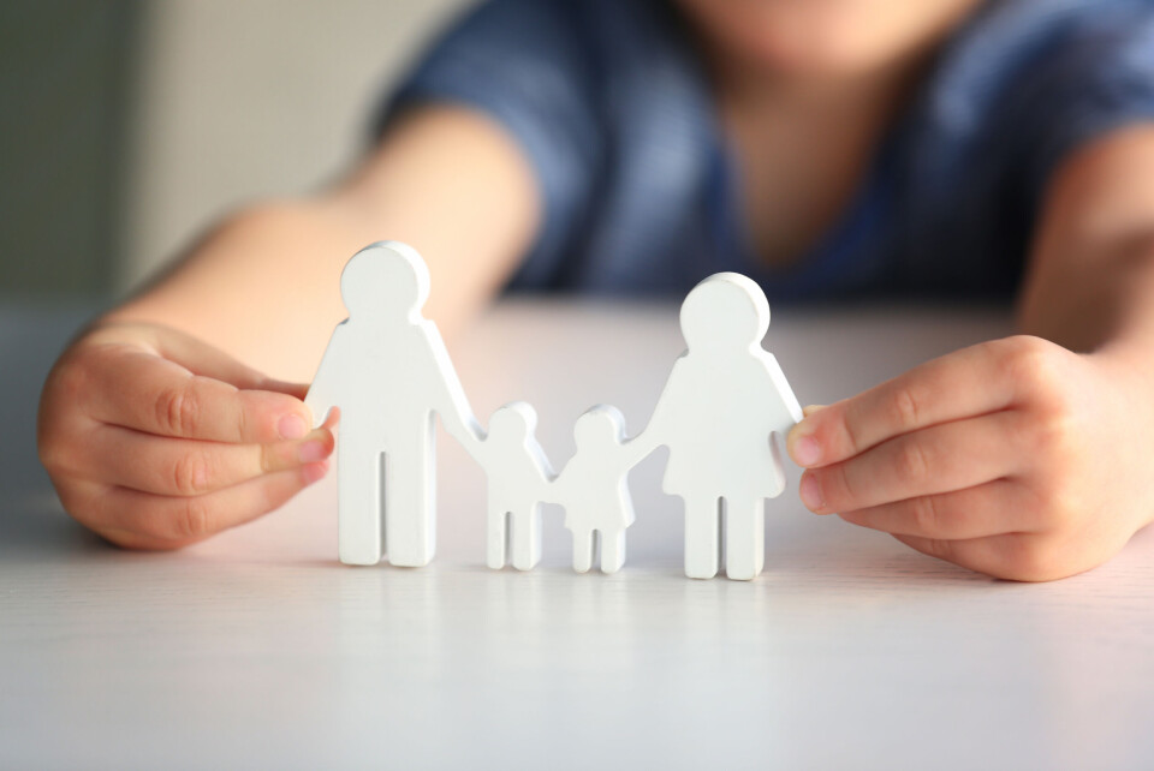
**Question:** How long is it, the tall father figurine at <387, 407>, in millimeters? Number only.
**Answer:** 75

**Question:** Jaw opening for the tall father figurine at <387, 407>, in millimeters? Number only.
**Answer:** 36

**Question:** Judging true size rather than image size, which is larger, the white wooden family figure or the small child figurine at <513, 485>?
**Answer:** white wooden family figure

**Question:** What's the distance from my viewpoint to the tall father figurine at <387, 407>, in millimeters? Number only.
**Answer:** 414

